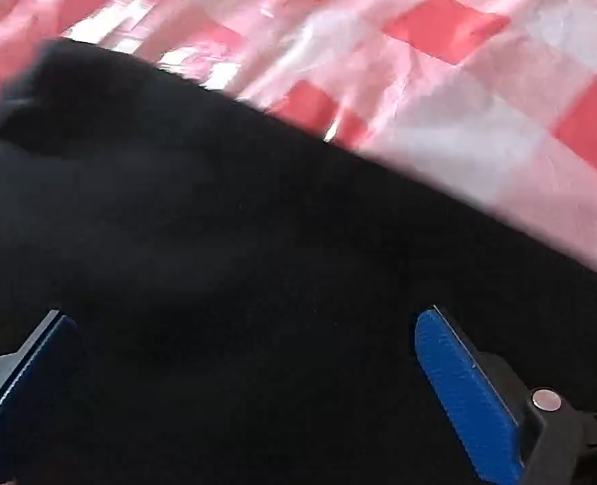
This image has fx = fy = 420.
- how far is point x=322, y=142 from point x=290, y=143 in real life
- approx 1.5 cm
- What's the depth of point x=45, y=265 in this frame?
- Roughly 19.7 cm.
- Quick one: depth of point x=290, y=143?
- Roughly 19.1 cm from the viewpoint.
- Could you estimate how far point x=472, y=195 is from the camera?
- Looks like 15.9 cm.
